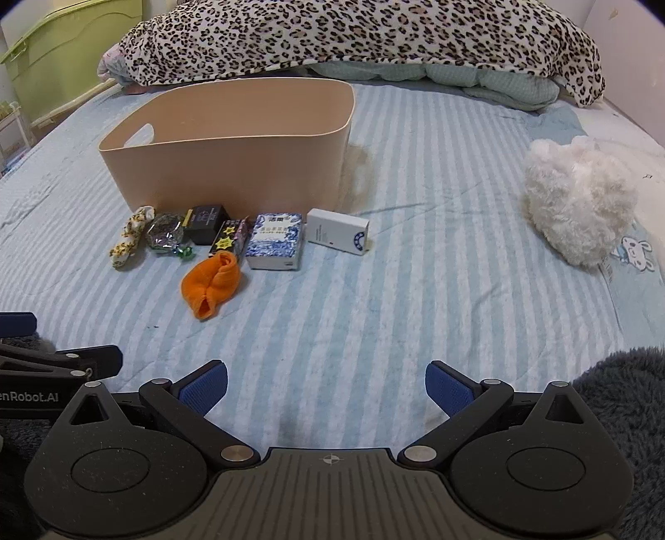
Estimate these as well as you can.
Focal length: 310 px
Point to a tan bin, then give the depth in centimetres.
column 233, row 158, 25cm
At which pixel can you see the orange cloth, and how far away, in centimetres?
column 212, row 285, 25cm
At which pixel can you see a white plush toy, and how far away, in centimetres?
column 580, row 199, 25cm
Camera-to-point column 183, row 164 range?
roughly 26cm
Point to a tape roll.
no tape roll in this image
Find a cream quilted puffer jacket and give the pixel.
no cream quilted puffer jacket in this image
